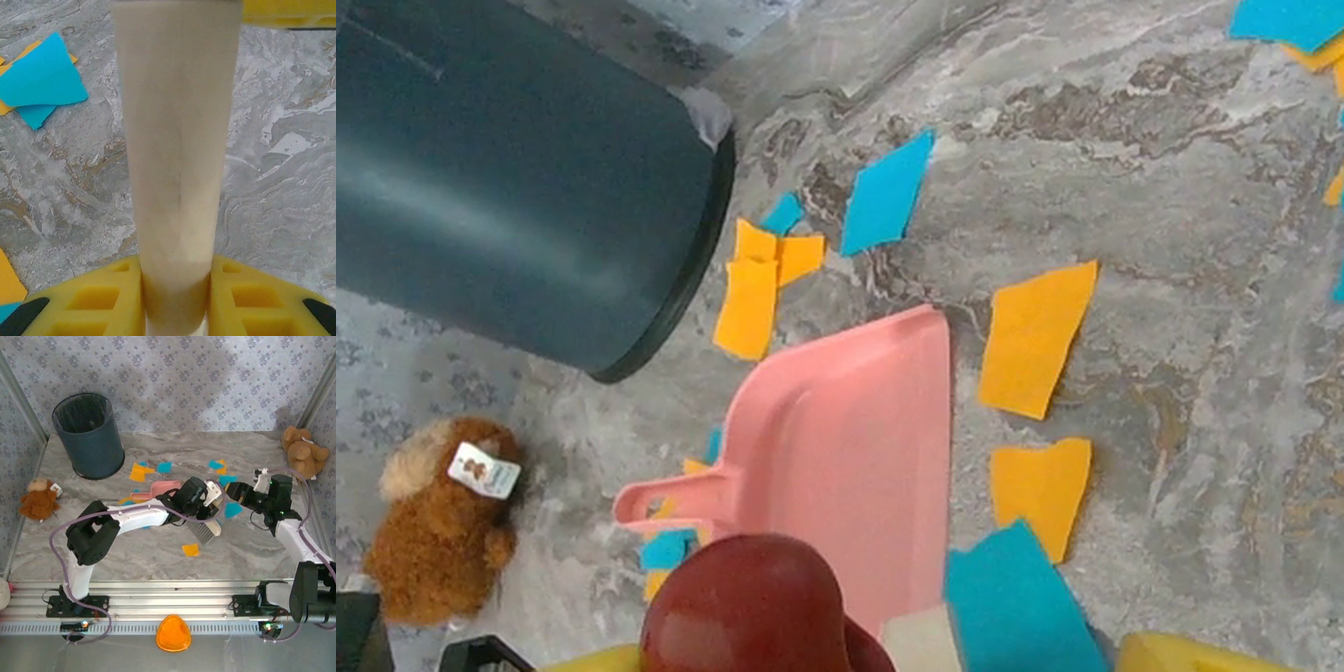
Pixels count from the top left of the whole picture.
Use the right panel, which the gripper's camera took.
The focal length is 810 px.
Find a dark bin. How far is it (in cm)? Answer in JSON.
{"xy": [451, 144], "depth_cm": 46.8}
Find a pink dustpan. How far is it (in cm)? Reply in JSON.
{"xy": [843, 453], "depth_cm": 38.1}
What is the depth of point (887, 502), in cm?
34.8
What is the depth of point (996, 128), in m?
0.376
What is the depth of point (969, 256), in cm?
36.0
